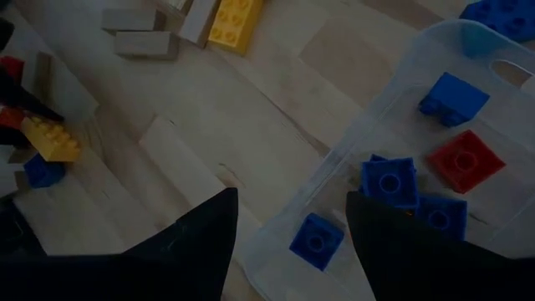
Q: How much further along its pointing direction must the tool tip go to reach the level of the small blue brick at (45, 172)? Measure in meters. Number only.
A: 0.193
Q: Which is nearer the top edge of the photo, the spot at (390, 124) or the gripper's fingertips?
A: The spot at (390, 124).
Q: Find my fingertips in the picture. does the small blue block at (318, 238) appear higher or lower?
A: Lower.
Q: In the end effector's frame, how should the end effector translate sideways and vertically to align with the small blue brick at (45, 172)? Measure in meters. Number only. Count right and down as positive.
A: (-0.277, 0.079)
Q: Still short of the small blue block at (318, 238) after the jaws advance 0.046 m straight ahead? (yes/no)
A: Yes.
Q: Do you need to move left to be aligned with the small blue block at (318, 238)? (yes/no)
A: No.
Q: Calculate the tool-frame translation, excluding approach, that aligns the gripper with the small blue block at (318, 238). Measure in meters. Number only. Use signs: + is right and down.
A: (0.029, 0.086)
